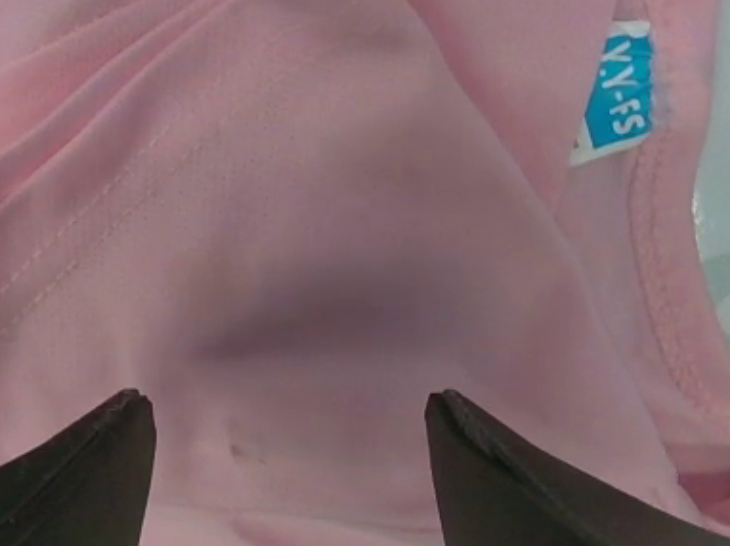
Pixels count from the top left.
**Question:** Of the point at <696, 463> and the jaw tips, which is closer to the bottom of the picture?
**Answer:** the point at <696, 463>

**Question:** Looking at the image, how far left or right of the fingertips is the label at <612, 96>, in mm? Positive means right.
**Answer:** 63

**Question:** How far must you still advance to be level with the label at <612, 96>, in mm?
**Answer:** 44

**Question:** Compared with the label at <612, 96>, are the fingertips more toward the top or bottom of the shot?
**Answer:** bottom

